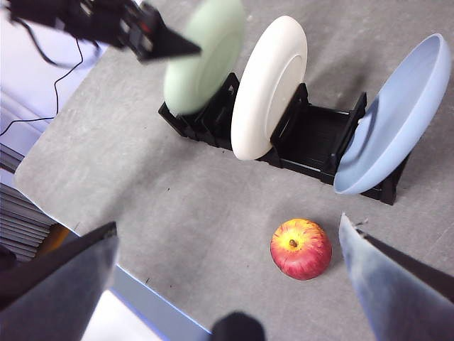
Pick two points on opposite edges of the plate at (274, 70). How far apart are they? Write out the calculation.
Actual size ≈ 18.3 cm
Opposite edges: (235, 155), (297, 22)
Size in the image = √((297 - 235)² + (155 - 22)²) = 147 px
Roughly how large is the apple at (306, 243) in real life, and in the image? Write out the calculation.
Actual size ≈ 6.9 cm
Opposite edges: (279, 267), (323, 230)
Size in the image = √((323 - 279)² + (267 - 230)²) = 57 px
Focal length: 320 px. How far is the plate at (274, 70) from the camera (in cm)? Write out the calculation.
Distance from the camera = focal length × actual size / size in the image = 320 × 18.3 / 147 = 39.8 cm
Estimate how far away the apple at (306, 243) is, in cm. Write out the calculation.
Distance from the camera = focal length × actual size / size in the image = 320 × 6.9 / 57 = 38.7 cm
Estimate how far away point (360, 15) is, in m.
0.592
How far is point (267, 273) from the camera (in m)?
0.440
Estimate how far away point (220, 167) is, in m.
0.559
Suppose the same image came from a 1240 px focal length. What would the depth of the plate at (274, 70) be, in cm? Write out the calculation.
Distance from the camera = focal length × actual size / size in the image = 1240 × 18.3 / 147 = 154.4 cm
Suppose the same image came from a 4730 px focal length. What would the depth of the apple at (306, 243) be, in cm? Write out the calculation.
Distance from the camera = focal length × actual size / size in the image = 4730 × 6.9 / 57 = 572.6 cm
